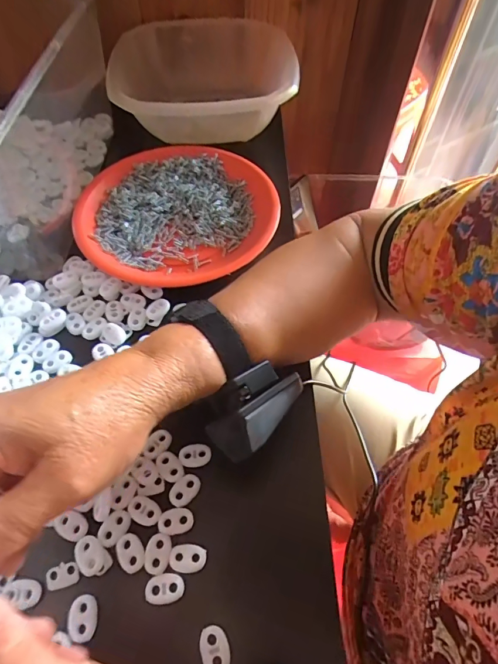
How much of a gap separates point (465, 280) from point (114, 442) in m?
0.212

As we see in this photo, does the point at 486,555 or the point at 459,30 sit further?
the point at 459,30

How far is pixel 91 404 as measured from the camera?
19.0 cm

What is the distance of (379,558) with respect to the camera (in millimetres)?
328

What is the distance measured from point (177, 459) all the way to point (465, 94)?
74.2 centimetres

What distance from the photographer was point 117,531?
0.256m

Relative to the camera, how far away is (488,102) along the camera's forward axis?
2.412ft

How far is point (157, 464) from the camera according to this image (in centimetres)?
27.9

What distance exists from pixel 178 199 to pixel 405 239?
0.803 feet

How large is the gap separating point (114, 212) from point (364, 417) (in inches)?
14.35

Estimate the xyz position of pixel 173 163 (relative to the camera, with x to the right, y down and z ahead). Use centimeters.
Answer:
(-8.0, -18.0, 42.7)

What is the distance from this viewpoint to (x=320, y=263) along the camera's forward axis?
28.4cm

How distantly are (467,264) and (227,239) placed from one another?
227 mm

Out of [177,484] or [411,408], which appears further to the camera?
[411,408]

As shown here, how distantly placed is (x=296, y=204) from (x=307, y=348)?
0.436 m

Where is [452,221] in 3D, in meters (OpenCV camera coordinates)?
(0.123, -0.067, 0.242)

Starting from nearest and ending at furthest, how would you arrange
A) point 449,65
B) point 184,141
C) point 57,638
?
point 57,638 < point 184,141 < point 449,65

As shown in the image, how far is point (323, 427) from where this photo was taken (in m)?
0.513

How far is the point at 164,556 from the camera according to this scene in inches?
9.78

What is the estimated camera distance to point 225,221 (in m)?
0.400

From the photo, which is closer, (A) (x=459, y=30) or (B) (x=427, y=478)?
(B) (x=427, y=478)

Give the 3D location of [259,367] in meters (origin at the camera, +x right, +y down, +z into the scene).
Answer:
(0.007, 0.022, 0.249)

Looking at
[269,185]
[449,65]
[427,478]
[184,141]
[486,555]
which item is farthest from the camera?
[449,65]
